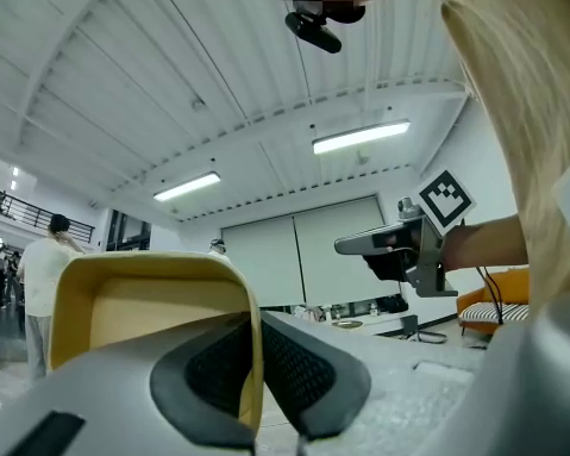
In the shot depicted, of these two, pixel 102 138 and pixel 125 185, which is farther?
pixel 125 185

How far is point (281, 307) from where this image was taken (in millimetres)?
3439

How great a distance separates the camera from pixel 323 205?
144.33 inches

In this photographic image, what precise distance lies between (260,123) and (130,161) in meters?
1.950

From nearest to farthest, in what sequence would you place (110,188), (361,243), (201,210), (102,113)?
(361,243) → (102,113) → (110,188) → (201,210)

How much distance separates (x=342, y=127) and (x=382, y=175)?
1.775 m

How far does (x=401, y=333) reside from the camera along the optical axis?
2.673 metres

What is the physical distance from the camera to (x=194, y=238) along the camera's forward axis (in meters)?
3.950

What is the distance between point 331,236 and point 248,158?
2200mm

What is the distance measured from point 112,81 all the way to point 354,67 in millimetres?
2365

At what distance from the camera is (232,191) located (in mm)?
3202

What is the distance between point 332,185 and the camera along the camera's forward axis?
11.882 feet

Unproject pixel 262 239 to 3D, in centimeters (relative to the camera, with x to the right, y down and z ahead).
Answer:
(-48.1, 26.0, 382.9)

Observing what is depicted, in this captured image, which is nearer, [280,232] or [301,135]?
[301,135]

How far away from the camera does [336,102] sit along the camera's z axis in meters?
1.752

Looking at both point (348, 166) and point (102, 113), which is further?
point (348, 166)

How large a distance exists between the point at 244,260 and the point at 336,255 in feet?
6.232

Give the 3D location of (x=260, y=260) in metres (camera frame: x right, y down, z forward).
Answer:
(-0.518, 0.685, 3.733)

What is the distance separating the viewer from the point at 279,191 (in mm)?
3500

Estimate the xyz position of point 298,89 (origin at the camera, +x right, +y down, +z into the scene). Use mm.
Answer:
(183, -1425, 1598)

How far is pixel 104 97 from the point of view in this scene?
0.985m

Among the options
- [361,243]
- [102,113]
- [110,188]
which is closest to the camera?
[361,243]

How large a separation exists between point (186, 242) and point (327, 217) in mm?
3351
